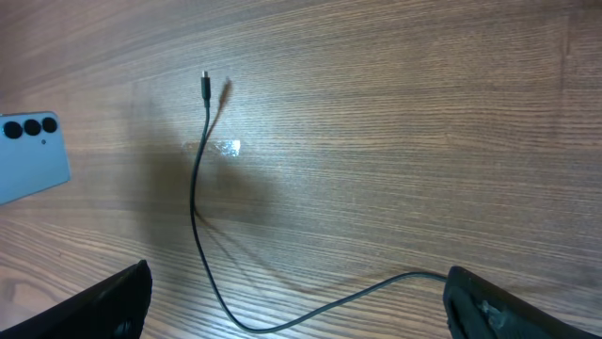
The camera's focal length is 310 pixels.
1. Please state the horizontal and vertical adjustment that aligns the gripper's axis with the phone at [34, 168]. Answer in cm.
23.4 centimeters left / 3.9 centimeters down
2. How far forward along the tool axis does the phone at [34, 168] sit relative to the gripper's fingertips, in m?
~0.169 meters
